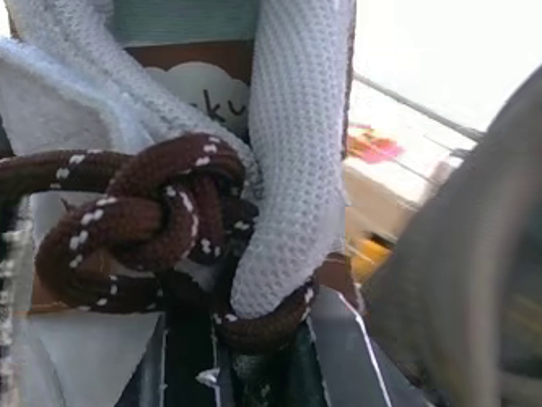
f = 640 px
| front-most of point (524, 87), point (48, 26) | point (48, 26) |
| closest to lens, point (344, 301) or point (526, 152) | point (344, 301) |
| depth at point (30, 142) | 9.6 centimetres |
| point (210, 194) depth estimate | 7.9 centimetres |
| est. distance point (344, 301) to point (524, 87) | 8.7 centimetres |
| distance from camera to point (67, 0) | 8.9 centimetres |
